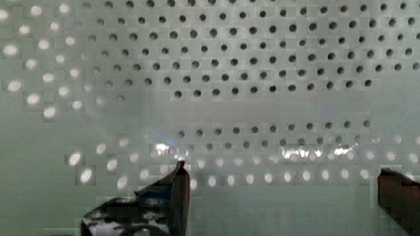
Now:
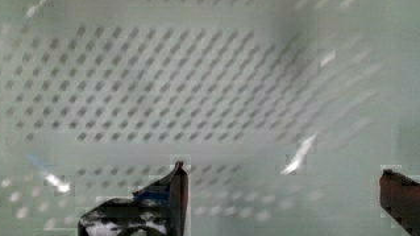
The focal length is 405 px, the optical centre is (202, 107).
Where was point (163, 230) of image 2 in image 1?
on the gripper
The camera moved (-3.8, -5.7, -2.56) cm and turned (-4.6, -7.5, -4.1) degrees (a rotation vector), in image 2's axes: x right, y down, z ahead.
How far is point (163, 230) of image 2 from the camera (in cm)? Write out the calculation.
Match in image 1: it moves with the camera, so can't triangulate
Depth by eye ≈ 10.9 cm
